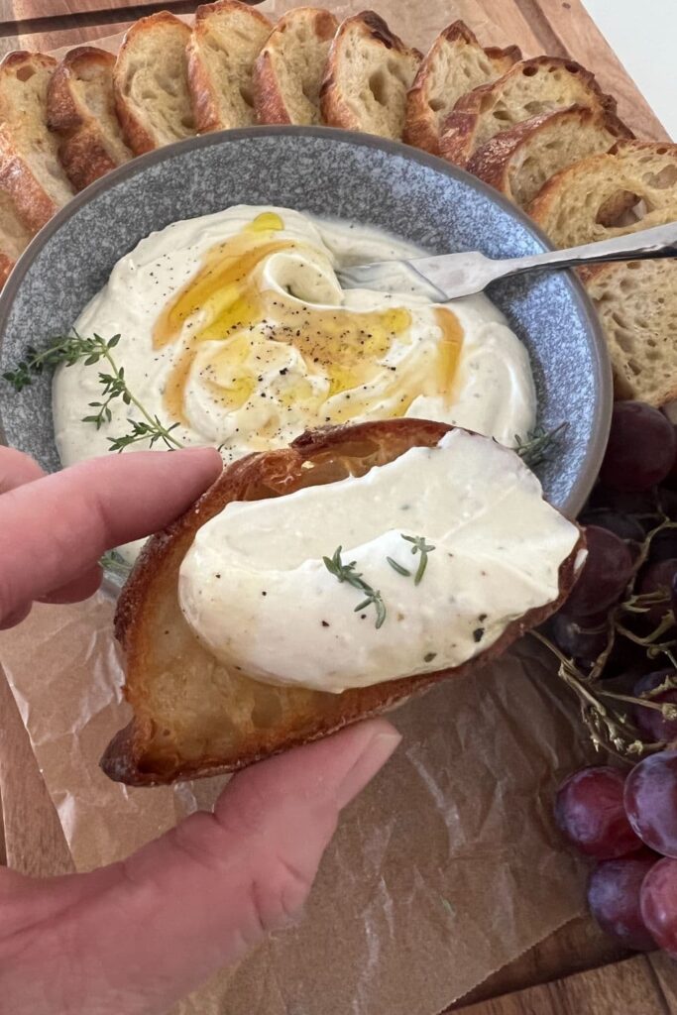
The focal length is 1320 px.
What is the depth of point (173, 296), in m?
0.354
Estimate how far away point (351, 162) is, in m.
0.371
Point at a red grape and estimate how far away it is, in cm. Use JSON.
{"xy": [621, 898], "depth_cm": 30.3}
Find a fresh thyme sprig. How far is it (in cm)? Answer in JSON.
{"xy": [356, 584], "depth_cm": 22.9}
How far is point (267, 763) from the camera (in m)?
0.244
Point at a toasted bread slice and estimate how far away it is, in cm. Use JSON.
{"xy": [227, 700], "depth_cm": 24.8}
